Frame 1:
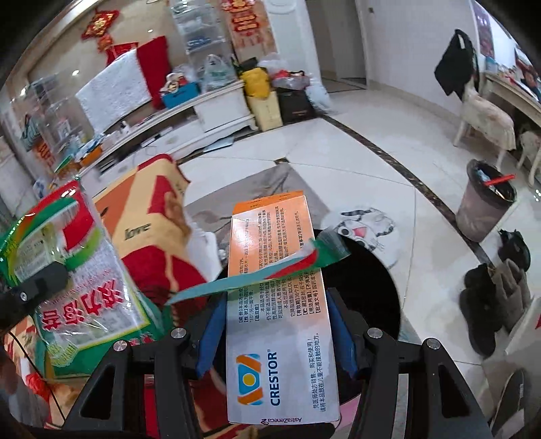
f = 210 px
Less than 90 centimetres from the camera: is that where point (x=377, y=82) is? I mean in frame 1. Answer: No.
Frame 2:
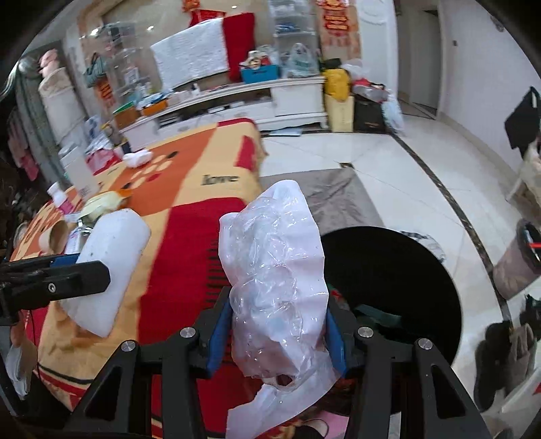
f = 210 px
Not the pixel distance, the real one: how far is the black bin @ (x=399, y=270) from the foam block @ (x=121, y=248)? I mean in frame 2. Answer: 28.3 centimetres.
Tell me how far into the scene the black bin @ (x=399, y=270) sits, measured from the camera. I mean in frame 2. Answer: 22.7 centimetres.
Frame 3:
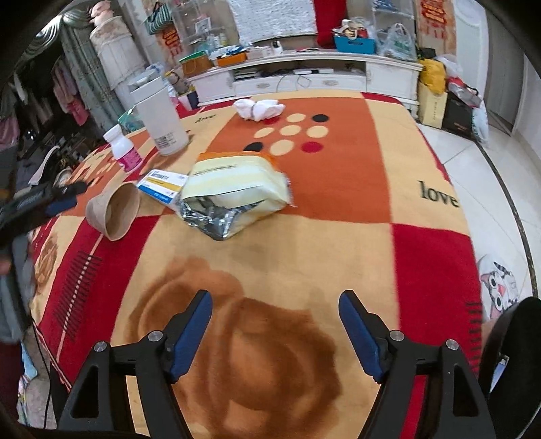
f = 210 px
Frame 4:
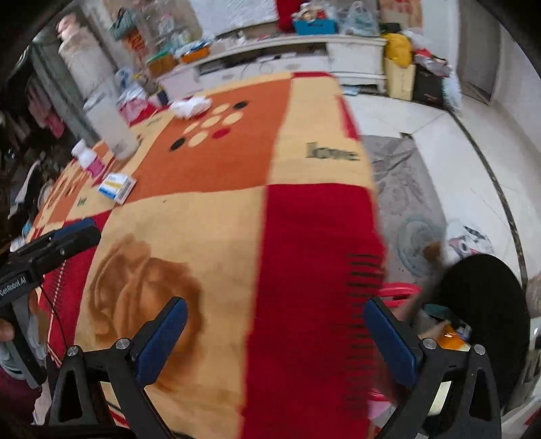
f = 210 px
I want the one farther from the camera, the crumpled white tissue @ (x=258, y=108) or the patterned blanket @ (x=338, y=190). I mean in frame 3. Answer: The crumpled white tissue.
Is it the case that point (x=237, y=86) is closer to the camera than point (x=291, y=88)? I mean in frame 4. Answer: No.
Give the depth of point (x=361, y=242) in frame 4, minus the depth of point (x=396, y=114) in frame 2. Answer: -116.4 centimetres.
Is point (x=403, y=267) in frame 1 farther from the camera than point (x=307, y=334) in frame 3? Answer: Yes.
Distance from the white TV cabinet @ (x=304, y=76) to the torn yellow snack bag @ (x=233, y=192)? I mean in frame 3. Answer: 162.1 centimetres.
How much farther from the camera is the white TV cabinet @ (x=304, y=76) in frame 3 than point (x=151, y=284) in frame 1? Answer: 97.4 centimetres.
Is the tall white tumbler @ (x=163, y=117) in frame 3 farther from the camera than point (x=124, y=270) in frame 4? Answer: Yes.
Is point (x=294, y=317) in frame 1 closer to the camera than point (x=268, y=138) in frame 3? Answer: Yes.
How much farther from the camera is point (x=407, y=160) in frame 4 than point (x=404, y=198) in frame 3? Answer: 62.5 centimetres.
